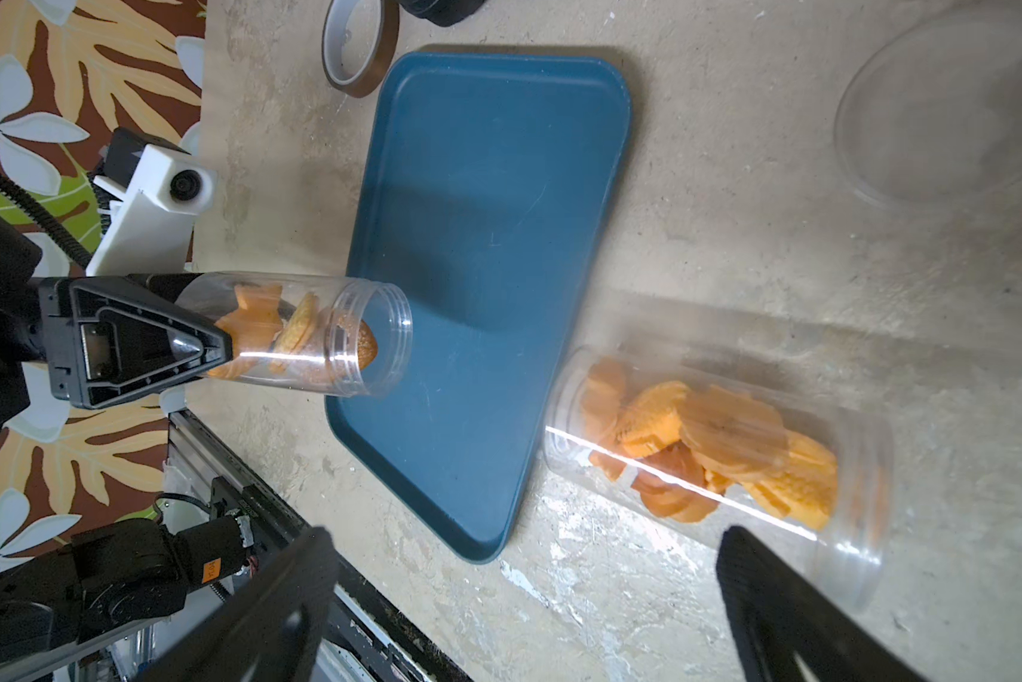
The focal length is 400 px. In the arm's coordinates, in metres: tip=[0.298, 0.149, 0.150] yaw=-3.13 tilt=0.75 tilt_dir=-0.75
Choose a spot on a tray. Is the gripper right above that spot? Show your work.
Tray: pixel (500, 135)
Where the gripper would land: (654, 451)
Offset right in the picture ≈ -0.111 m
Offset up in the picture ≈ 0.172 m
Picture right, in the arm's axes = (cos(yaw), sin(yaw)) = (cos(-3.13), sin(-3.13)) = (-1.000, -0.012)
Picture up, in the arm's axes = (-sin(yaw), cos(yaw)) = (0.012, -1.000)
Move = offset right · picture right + offset up · picture up = -0.111 · (-1.000, -0.012) + 0.172 · (0.012, -1.000) = (0.113, -0.171) m
New position = tip + move = (0.298, 0.149) + (0.113, -0.171) = (0.411, -0.022) m
Length of the move = √(0.113² + (-0.171)²) = 0.205 m
Lined up (within 0.02 m)? 0.205 ≥ 0.02, so no
